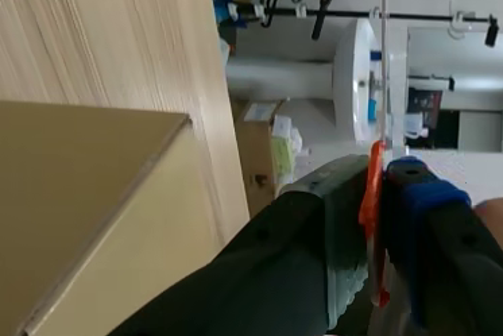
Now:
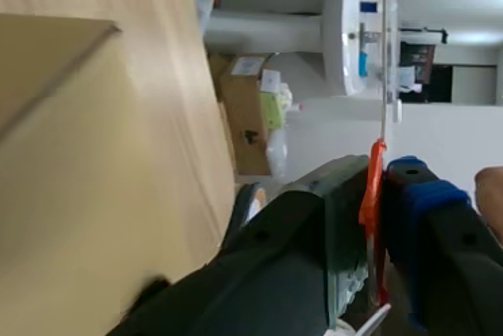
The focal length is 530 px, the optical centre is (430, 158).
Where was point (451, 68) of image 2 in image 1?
[457, 113]
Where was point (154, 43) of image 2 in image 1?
[188, 105]
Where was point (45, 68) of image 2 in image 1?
[135, 158]
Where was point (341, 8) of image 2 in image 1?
[353, 57]
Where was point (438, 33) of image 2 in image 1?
[446, 80]
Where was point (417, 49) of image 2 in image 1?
[424, 94]
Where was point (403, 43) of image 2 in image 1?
[412, 89]
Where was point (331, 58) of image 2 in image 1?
[341, 105]
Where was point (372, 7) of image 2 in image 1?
[379, 55]
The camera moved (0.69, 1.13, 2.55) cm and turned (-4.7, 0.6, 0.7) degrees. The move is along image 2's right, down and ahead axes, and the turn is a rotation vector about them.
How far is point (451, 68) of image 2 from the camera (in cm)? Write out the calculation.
In image 1: (457, 113)
Lens distortion: small
With the camera's turn undone = (457, 113) rotated by (4.7, -0.6, -0.7) degrees = (451, 69)
Disparity in y = 69 - 68 = 1 px, too small to triangulate
Estimated depth: about 258.3 cm
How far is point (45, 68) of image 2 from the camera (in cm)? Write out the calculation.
In image 1: (135, 158)
Lens distortion: too large to triangulate
Estimated depth: about 13.4 cm
